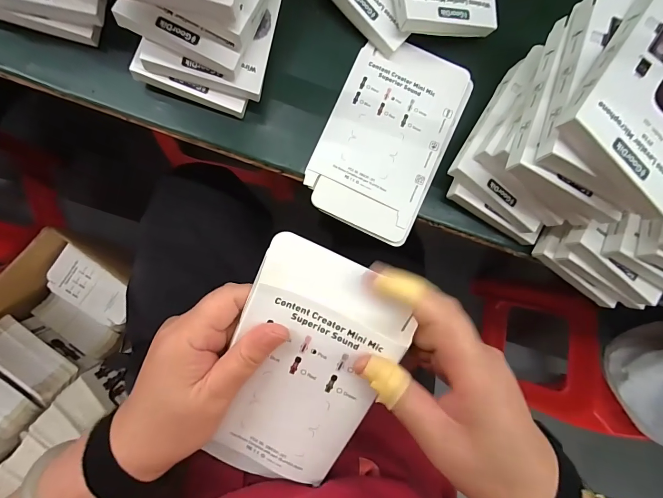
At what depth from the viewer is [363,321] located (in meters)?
0.222

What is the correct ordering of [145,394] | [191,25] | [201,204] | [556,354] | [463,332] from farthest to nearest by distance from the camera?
[556,354], [201,204], [191,25], [145,394], [463,332]

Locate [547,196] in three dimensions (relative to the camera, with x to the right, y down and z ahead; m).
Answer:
(0.194, -0.047, 0.308)

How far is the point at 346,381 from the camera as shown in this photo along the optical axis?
22.6cm

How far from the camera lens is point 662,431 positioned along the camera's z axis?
21.30 inches

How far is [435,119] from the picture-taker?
0.352 m

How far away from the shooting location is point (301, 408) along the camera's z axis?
0.236 m

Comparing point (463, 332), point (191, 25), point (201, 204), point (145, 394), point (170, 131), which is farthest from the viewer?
point (201, 204)

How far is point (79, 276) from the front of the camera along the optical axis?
0.808 metres

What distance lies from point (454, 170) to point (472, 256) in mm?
782

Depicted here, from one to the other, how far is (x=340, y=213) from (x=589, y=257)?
23.6 centimetres

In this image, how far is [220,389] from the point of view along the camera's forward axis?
20.8 cm

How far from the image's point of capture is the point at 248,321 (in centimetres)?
21.7

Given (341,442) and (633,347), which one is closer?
(341,442)

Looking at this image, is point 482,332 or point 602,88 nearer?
point 602,88

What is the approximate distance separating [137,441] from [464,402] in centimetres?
19.3

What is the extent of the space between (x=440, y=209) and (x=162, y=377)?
0.946ft

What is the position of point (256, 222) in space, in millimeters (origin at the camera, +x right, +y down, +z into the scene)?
(-122, -43, 556)

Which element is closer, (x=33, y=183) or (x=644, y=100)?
(x=644, y=100)

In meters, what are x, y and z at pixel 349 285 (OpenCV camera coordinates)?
(0.012, 0.024, 0.222)

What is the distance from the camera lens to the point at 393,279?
19.2 cm

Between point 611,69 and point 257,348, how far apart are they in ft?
0.983

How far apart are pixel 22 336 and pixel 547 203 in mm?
1053
